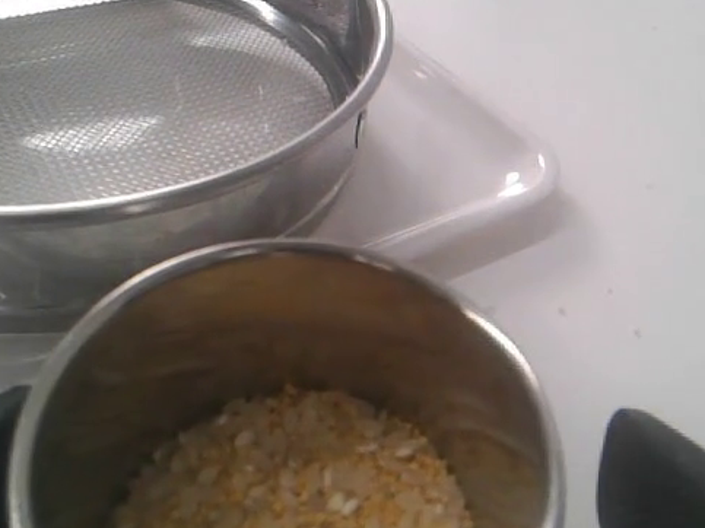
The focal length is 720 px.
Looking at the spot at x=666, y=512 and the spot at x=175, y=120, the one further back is the spot at x=175, y=120.
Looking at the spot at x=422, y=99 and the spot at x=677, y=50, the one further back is the spot at x=677, y=50.
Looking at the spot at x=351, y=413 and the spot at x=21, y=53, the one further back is the spot at x=21, y=53.
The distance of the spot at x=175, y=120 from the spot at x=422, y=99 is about 10 cm.
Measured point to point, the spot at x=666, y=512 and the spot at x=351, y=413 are 6 cm apart.
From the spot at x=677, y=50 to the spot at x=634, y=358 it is 21 cm.
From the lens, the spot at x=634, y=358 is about 21 cm away.
